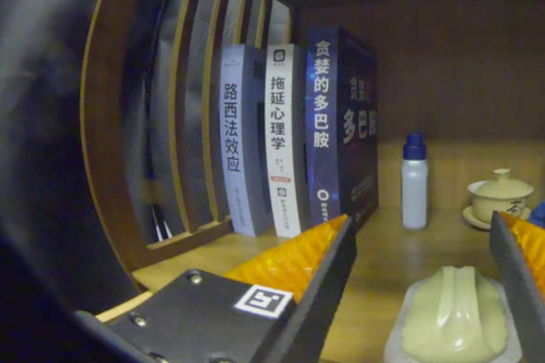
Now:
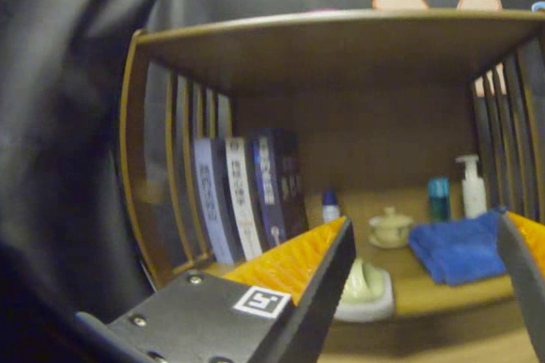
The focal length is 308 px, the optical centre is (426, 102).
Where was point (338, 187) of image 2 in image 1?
[429, 132]
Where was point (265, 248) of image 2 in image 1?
[305, 216]
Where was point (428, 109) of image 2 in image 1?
out of view
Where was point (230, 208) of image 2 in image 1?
[261, 152]
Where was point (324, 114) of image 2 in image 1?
[420, 30]
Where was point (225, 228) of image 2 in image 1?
[249, 184]
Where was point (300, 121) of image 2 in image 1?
[384, 39]
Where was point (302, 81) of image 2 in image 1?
out of view
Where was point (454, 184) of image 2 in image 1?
out of view
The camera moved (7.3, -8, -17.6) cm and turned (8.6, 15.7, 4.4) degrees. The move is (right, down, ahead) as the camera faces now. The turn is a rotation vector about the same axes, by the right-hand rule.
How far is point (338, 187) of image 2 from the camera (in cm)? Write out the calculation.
Match in image 1: (429, 132)
Lens distortion: too large to triangulate
Estimated depth ≈ 60.4 cm
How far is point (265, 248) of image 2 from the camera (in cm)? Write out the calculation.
Match in image 1: (305, 216)
Lens distortion: too large to triangulate
Estimated depth ≈ 41.0 cm
